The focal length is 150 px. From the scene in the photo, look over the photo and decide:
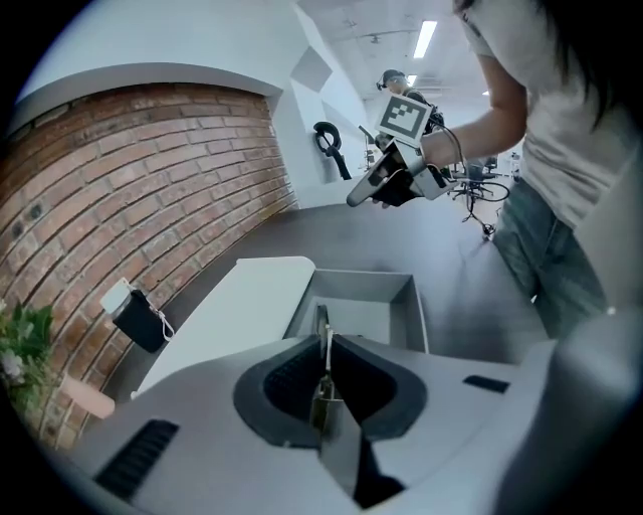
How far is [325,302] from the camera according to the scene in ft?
0.69

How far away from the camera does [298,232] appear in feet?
1.59

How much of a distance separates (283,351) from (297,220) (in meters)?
0.55

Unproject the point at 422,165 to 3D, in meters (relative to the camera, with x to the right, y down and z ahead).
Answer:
(0.137, -0.128, 0.169)

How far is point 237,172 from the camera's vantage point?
55.3 cm

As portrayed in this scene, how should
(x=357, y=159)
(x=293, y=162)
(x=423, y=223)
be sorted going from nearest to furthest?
1. (x=423, y=223)
2. (x=293, y=162)
3. (x=357, y=159)

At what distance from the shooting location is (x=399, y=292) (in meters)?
0.17

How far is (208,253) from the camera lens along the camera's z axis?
466 mm

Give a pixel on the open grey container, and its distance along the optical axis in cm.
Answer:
(399, 298), 17.9 cm

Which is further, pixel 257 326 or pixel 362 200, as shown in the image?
pixel 362 200

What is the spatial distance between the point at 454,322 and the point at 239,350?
0.24 metres

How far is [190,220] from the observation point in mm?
400

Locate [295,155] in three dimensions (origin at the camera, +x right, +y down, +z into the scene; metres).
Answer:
(-0.160, -0.591, 0.771)

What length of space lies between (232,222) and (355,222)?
481mm

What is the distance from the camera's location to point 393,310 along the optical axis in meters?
0.18

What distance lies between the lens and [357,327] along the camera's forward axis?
17.4cm

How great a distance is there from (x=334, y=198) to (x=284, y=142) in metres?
0.49

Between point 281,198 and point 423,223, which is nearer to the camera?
point 423,223
